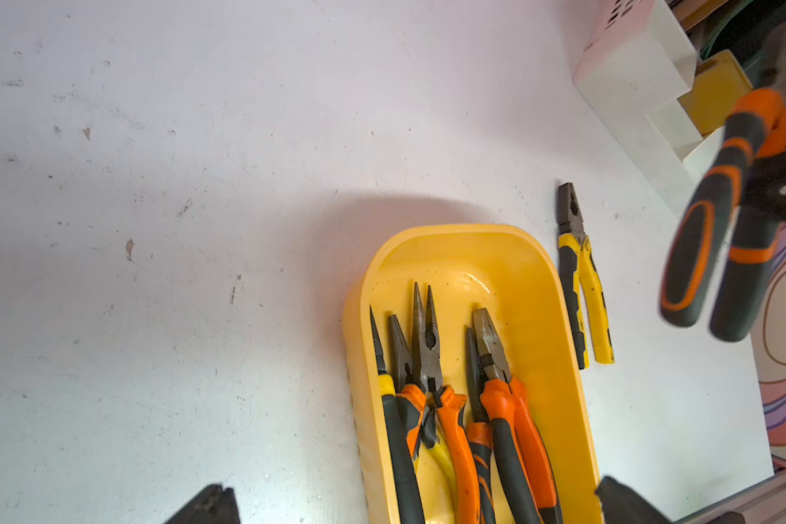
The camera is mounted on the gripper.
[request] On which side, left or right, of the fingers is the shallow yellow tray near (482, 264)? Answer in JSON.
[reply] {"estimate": "right"}
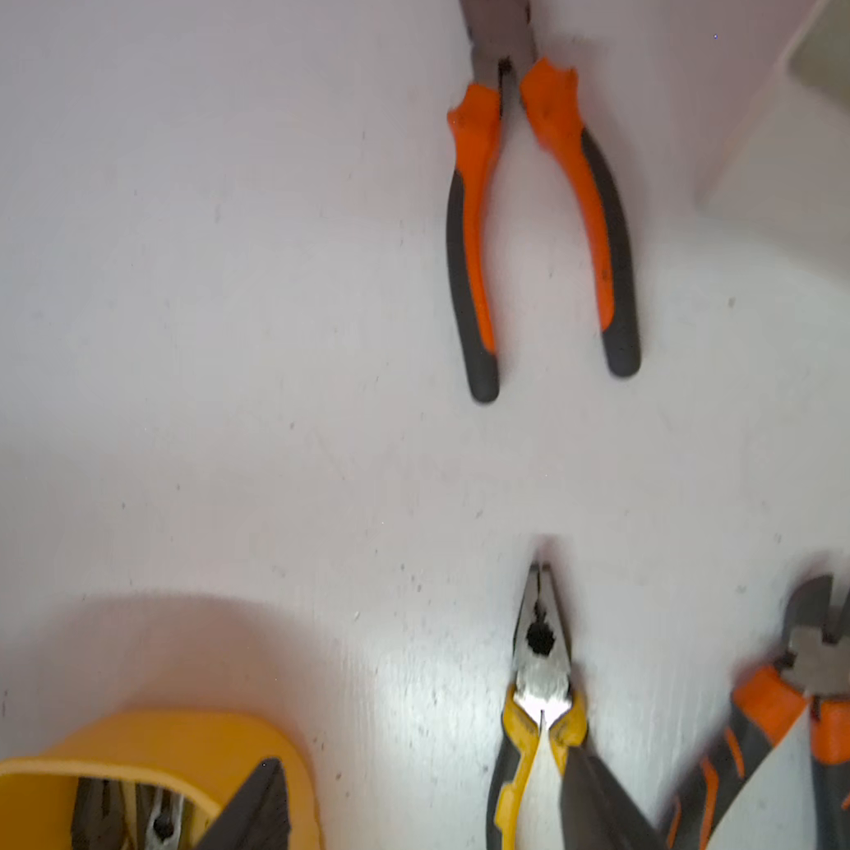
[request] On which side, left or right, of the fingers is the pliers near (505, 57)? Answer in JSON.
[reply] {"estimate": "right"}
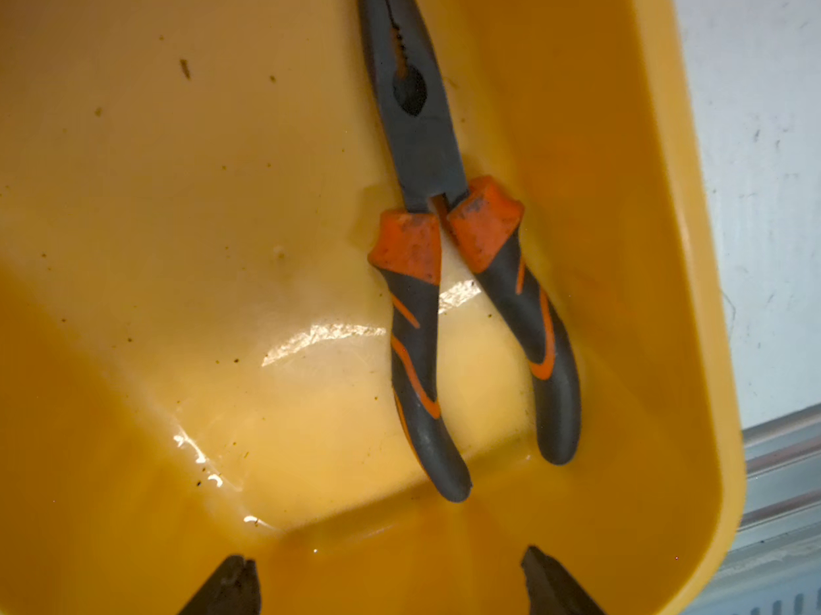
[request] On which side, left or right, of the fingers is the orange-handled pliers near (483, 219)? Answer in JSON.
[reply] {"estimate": "right"}
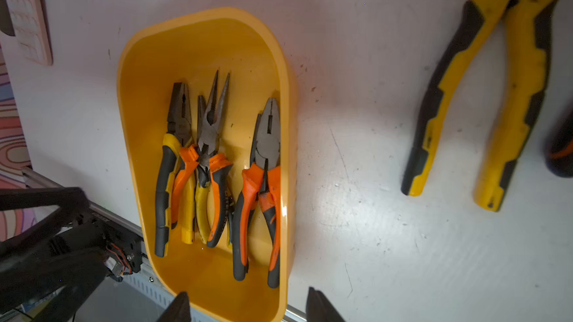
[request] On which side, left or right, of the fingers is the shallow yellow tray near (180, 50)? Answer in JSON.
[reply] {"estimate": "left"}
